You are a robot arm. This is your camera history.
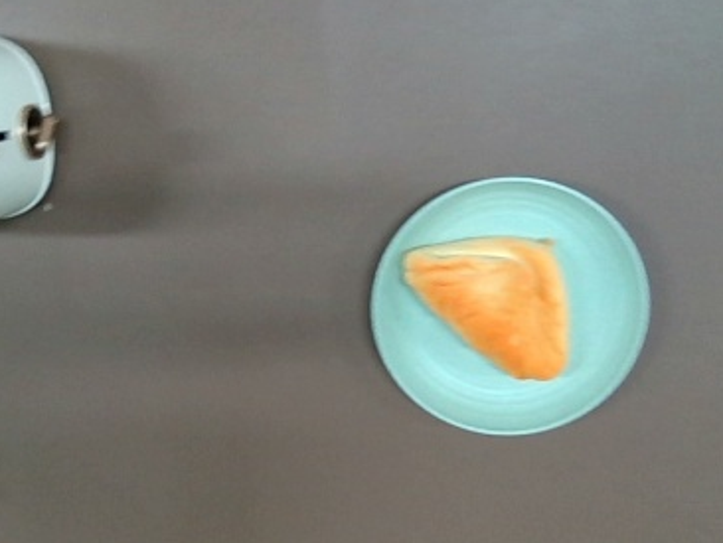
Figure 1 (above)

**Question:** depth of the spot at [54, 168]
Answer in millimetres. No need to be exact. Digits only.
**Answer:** 597

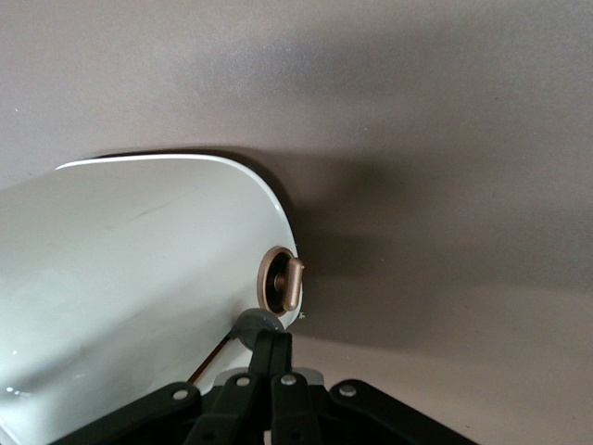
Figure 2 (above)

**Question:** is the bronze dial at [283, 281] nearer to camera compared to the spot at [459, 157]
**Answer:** No

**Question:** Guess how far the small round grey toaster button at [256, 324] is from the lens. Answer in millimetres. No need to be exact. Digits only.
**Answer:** 162

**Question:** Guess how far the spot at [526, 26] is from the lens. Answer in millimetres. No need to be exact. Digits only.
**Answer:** 143

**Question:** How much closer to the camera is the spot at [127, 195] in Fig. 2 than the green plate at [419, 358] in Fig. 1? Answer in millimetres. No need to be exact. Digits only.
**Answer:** 418

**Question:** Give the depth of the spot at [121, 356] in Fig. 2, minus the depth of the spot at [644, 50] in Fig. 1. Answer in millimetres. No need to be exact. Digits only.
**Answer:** -415

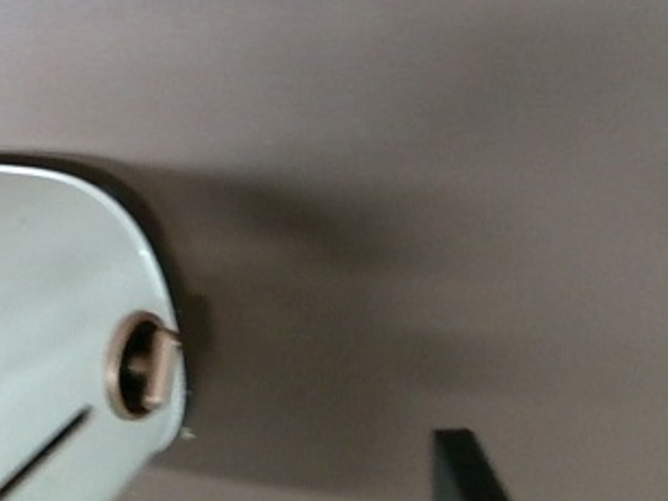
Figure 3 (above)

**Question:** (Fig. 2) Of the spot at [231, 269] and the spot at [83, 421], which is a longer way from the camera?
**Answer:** spot at [231, 269]

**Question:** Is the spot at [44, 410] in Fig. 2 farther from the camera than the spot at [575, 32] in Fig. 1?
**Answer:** No

